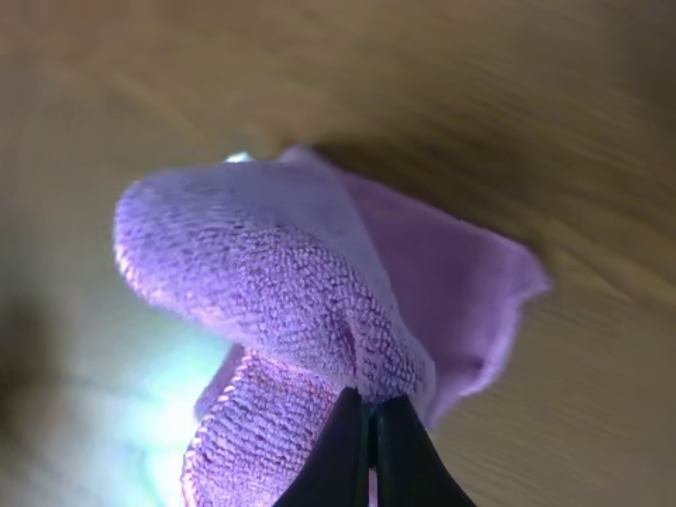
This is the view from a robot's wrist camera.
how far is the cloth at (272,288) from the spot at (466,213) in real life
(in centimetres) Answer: The straight-line distance between the spot at (466,213) and the cloth at (272,288) is 21.1 centimetres.
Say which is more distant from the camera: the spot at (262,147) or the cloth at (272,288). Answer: Checking the spot at (262,147) against the cloth at (272,288), the farther from the camera turns out to be the spot at (262,147).
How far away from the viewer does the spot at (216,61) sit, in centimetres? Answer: In camera coordinates, the spot at (216,61) has a depth of 31.4 centimetres.
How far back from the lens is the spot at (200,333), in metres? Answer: The estimated depth of the spot at (200,333) from the camera is 0.311 metres.
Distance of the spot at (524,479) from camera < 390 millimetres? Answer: Yes
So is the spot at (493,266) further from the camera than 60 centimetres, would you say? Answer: No
